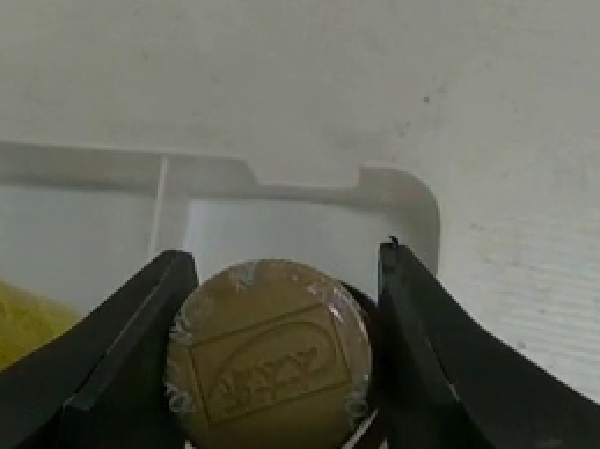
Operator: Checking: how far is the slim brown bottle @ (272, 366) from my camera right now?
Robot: The camera's distance to the slim brown bottle @ (272, 366) comes out to 117 mm.
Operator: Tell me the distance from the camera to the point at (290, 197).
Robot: Along the camera's viewing axis, the point at (290, 197) is 288 mm out.
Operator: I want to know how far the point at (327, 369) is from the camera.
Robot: The point at (327, 369) has a depth from the camera of 117 mm.
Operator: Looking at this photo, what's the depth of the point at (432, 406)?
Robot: The camera sees the point at (432, 406) at a depth of 86 mm.
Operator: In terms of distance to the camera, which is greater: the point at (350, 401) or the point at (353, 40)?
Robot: Of the point at (350, 401) and the point at (353, 40), the more remote from the camera is the point at (353, 40).
